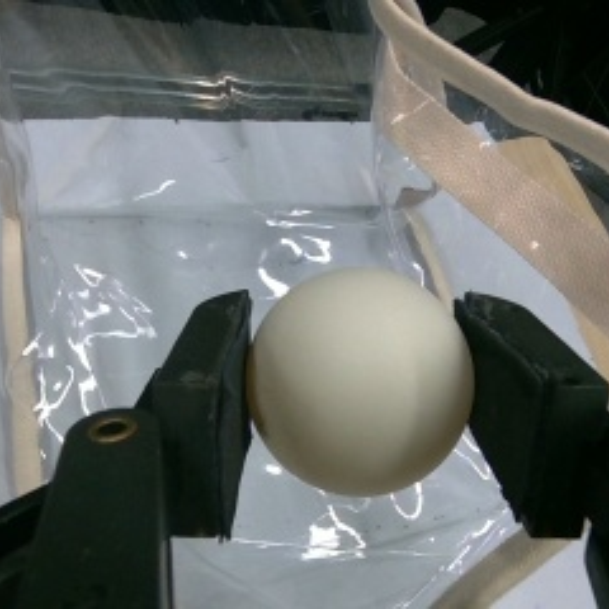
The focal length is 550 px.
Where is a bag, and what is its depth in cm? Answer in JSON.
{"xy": [77, 171], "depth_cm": 31.6}
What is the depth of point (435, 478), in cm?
29.6
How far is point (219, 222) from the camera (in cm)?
33.0
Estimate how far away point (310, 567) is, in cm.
26.0
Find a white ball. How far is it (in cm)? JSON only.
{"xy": [359, 359], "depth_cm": 8.1}
